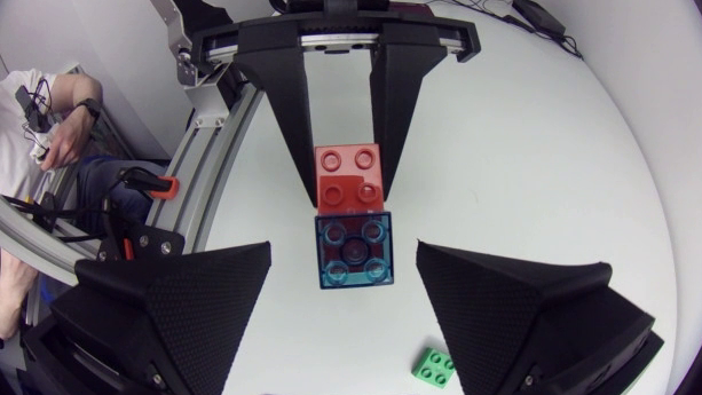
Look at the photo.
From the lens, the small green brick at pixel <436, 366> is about 0.19 m away.
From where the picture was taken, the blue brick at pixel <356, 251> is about 0.10 m away.
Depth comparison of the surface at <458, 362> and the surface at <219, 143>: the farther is the surface at <219, 143>.
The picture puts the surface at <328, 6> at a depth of 0.09 m.
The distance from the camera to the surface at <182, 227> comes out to 0.24 m.
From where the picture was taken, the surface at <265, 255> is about 0.11 m away.
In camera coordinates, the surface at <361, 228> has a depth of 0.11 m.
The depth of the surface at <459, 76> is 0.41 m.
